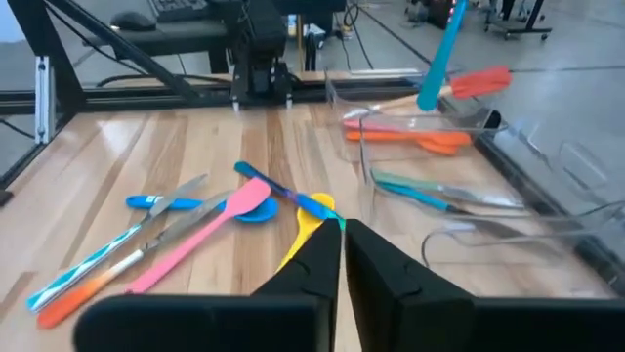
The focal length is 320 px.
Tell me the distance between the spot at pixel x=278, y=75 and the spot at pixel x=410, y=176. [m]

0.346 m

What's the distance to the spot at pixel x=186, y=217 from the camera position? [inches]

15.4 in

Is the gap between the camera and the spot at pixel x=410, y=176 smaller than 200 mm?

No

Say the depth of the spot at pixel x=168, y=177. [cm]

46.7 cm

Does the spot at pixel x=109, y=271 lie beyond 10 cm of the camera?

Yes

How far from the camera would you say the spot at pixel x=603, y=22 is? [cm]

470.1 cm

